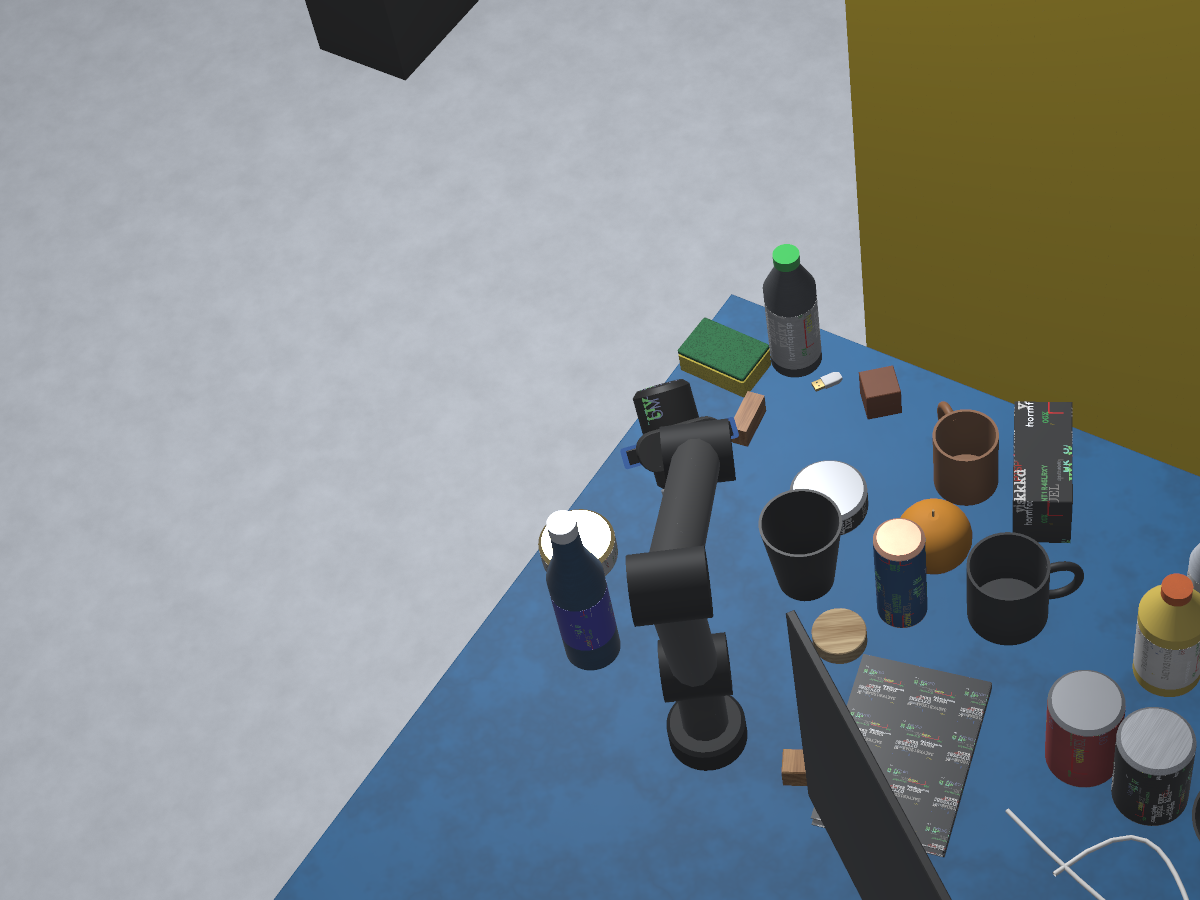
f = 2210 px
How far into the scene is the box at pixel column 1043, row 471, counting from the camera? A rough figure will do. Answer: 2.3 m
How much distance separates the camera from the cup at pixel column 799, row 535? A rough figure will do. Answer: 2.4 m
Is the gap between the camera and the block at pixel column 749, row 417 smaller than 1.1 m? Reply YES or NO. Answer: NO
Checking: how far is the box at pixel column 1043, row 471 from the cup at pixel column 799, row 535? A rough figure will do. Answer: 0.3 m
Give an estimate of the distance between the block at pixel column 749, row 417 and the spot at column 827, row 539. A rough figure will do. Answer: 0.2 m
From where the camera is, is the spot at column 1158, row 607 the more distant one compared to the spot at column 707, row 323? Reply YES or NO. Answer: NO
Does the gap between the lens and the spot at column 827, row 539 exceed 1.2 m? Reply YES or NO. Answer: YES
